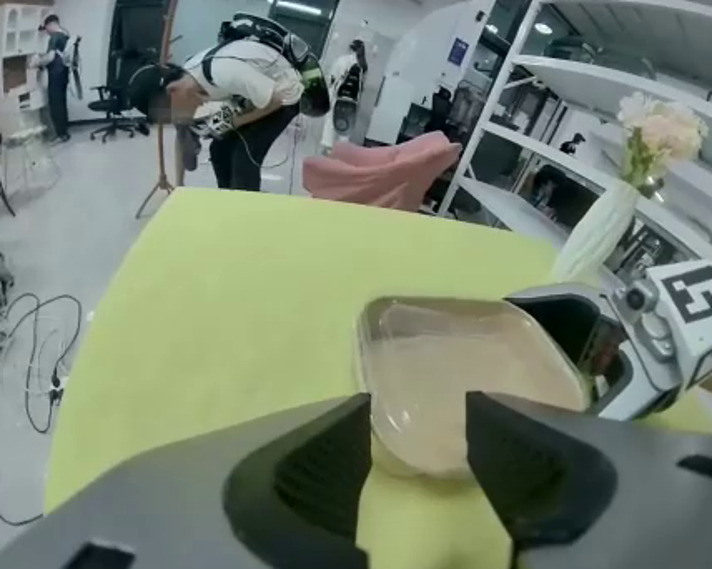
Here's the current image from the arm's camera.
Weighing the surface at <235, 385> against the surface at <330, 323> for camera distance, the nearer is the surface at <235, 385>.
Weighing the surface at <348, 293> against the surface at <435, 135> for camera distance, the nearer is the surface at <348, 293>.
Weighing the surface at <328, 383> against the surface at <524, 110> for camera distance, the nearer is the surface at <328, 383>.
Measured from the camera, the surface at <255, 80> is 0.913 m away.
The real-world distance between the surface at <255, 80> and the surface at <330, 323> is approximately 1.232 m.
